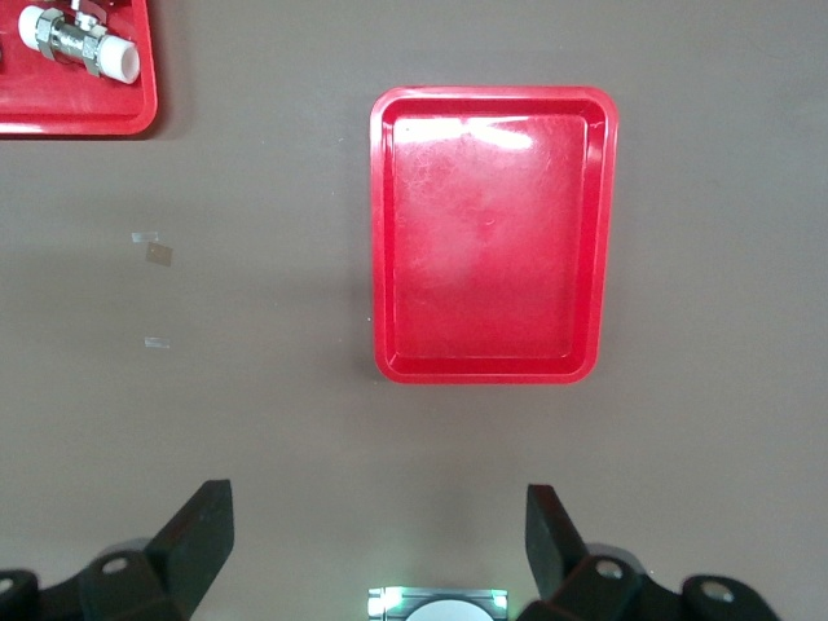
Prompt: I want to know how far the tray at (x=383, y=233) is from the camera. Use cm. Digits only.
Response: 55.5

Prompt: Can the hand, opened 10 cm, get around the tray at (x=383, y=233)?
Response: no

